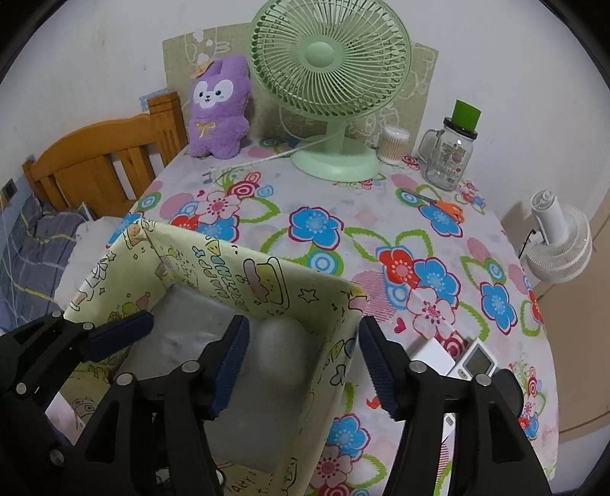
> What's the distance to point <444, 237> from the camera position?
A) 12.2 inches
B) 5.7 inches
A
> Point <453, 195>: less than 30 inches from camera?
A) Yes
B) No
A
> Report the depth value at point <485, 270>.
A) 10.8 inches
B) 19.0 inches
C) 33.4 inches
A
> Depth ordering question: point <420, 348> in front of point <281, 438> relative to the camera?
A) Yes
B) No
B
